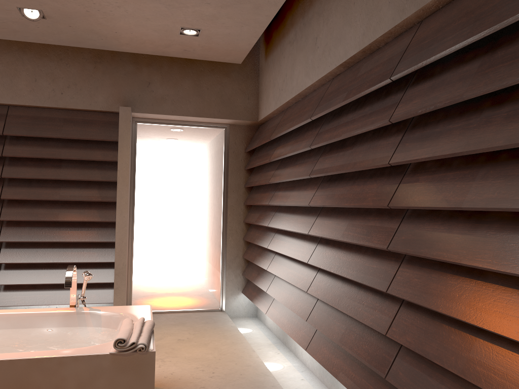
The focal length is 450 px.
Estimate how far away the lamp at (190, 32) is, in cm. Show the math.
Edges: (179, 30), (200, 33)
Physical size ~ 16.1 cm
Size in pixels = sqrt((200 - 179)**2 + (33 - 30)**2) = 21 px
Distance from the camera = focal length * physical size / size in pixels = 450 * 16.1 / 21 = 345.0 cm
